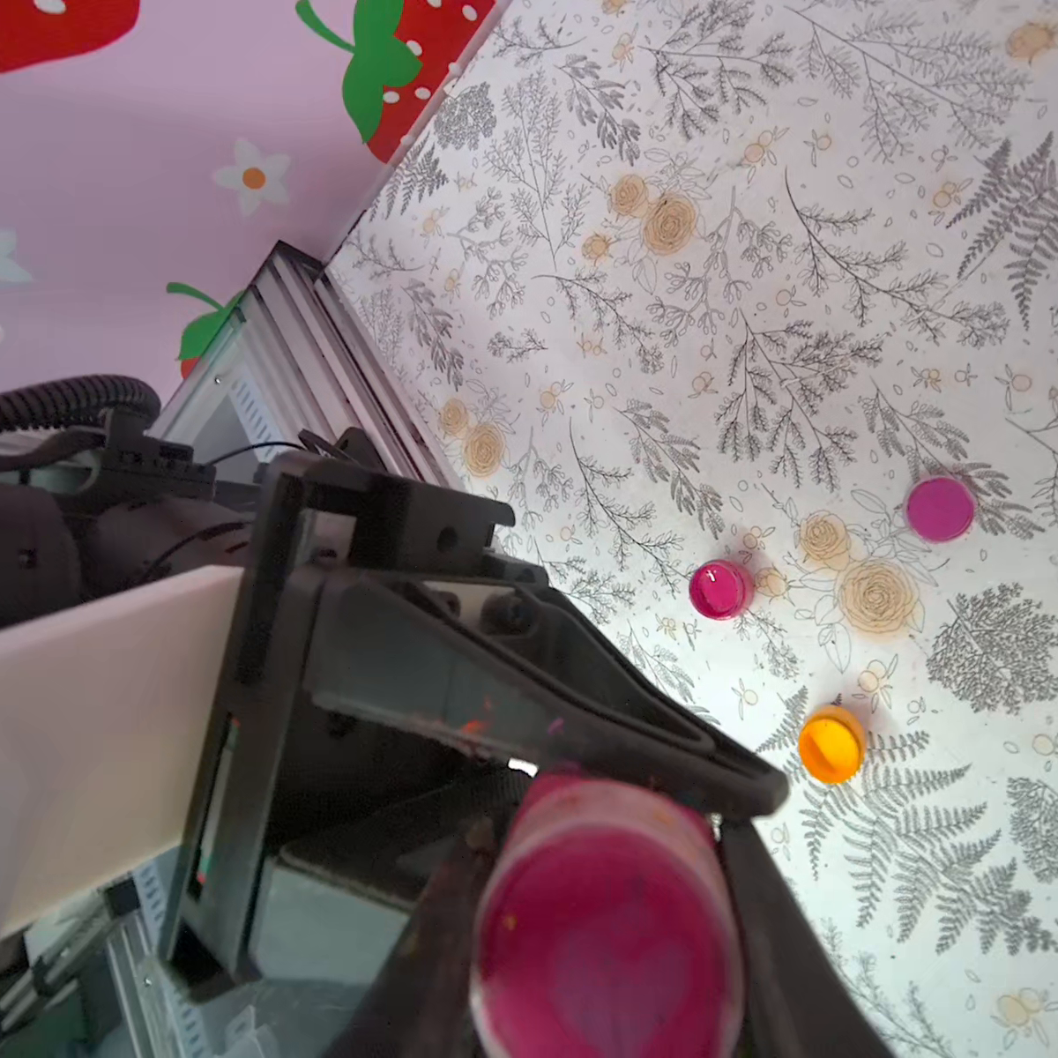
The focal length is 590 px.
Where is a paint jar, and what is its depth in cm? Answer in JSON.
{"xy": [607, 935], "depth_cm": 6.9}
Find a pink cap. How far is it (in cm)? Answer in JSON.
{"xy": [937, 504], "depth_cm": 30.9}
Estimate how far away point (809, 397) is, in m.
0.352
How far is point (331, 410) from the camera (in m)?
0.530
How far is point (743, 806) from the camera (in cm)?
9.4
